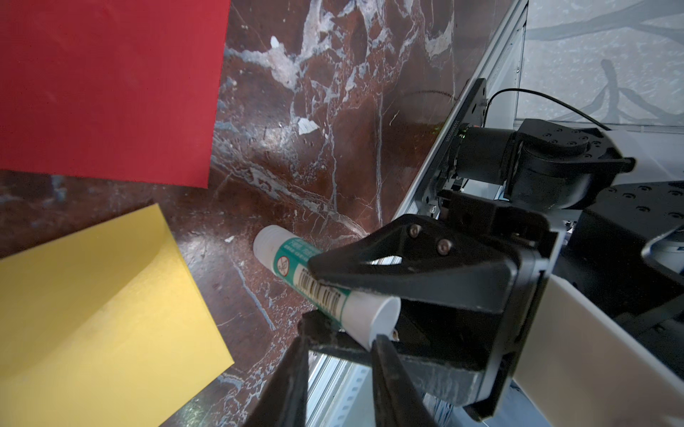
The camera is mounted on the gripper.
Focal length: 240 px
How much reach is still needed along the approach axis to get level with the glue stick near (287, 259)?
Options: 2.9 inches | 1.5 inches
Answer: 1.5 inches
you need to point at the glue stick near (287, 259) - up or down in your camera picture?
Options: down | up
Answer: up
Is the glue stick near (287, 259) further left than the gripper is?
Options: Yes | No
Answer: Yes
